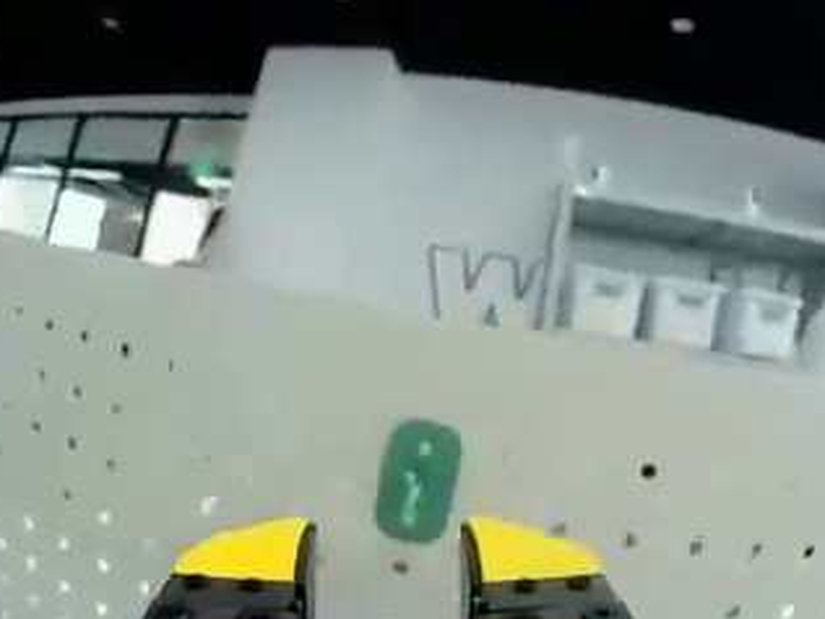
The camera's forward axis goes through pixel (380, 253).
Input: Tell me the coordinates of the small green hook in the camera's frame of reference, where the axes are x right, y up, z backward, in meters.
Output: [0.011, -0.074, -0.178]
